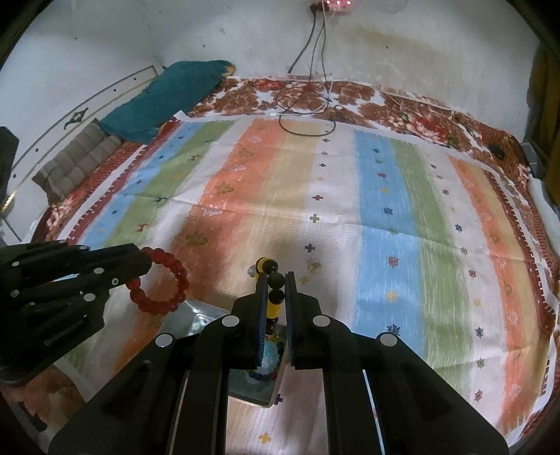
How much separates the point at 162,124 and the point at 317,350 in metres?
0.848

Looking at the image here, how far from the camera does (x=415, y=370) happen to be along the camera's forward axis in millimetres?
47

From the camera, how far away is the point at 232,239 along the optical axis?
355 mm

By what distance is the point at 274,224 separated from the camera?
1.223 ft

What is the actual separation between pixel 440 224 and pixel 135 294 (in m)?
0.501

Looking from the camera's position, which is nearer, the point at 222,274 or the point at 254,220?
the point at 222,274

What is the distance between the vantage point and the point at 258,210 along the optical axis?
393 mm

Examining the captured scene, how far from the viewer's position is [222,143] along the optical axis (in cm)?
55.4

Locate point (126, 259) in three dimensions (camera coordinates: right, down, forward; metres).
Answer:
(-0.102, 0.020, 0.117)

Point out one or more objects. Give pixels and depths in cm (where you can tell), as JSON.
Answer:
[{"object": "tray", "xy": [199, 320], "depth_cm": 25.7}, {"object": "yellow-and-black bead bracelet", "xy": [275, 292]}]

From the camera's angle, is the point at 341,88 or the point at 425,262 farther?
the point at 341,88

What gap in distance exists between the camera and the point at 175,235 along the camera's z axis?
0.359m

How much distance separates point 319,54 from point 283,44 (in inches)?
6.50

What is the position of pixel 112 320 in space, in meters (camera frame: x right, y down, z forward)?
(-0.271, 0.149, 0.248)

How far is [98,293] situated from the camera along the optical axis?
78 millimetres

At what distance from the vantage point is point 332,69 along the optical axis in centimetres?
74.0

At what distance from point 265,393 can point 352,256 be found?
0.236m

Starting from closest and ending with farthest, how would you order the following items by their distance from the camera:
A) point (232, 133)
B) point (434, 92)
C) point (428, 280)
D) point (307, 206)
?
point (428, 280) → point (307, 206) → point (232, 133) → point (434, 92)
